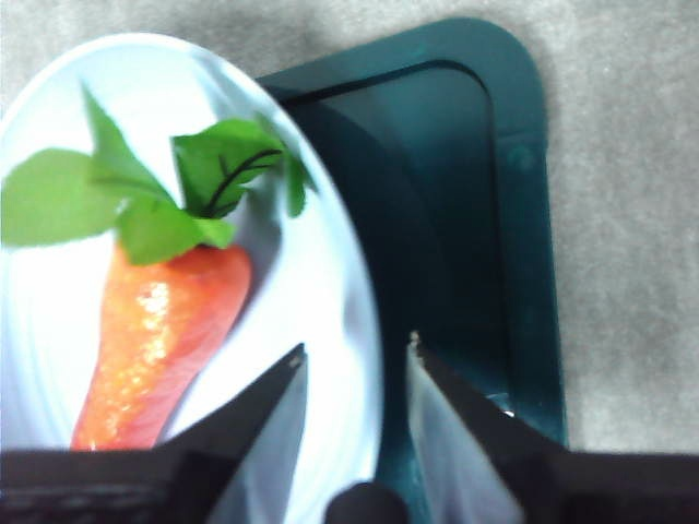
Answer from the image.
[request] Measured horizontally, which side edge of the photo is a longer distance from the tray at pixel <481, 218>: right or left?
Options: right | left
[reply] left
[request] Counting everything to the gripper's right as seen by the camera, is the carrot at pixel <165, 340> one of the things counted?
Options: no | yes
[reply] no
